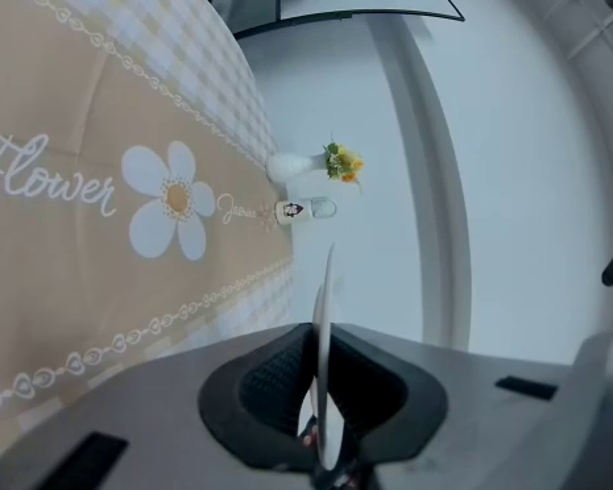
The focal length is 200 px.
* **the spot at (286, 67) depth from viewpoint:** 859 mm
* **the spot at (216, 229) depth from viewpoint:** 343 mm
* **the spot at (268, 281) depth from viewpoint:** 563 mm
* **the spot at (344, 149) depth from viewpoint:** 556 mm
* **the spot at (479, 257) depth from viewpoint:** 612 mm
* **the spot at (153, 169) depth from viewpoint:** 206 mm
